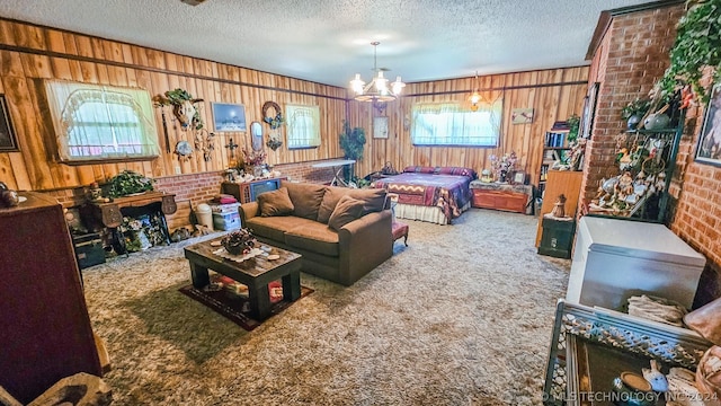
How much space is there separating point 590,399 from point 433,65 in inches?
201

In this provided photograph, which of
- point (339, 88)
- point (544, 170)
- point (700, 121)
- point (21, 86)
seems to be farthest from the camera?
point (339, 88)

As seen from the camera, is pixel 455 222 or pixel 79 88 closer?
pixel 79 88

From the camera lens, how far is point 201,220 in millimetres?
4559

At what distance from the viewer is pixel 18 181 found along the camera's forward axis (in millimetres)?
3100

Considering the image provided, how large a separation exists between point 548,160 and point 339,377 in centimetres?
563

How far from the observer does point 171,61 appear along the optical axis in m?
4.16

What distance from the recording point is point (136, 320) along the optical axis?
2393 mm

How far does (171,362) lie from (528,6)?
161 inches

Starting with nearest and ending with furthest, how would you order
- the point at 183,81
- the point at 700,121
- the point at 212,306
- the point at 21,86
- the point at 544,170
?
the point at 700,121
the point at 212,306
the point at 21,86
the point at 183,81
the point at 544,170

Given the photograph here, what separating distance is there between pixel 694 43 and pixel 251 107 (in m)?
5.40

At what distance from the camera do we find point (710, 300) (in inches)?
63.9

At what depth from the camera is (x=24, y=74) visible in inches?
120

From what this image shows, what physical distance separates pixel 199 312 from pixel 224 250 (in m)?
0.54

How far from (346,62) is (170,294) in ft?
13.4

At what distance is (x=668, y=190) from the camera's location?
7.34ft

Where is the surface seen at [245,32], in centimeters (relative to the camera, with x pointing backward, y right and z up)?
(-334, -131, 194)

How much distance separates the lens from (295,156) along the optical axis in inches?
251

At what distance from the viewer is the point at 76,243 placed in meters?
3.24

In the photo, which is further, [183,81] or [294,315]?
[183,81]

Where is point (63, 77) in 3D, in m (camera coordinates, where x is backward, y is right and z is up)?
(-3.29, -3.34, 1.41)

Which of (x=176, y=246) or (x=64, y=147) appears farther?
(x=176, y=246)

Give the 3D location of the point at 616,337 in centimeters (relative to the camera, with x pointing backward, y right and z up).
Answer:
(-141, 123, -65)
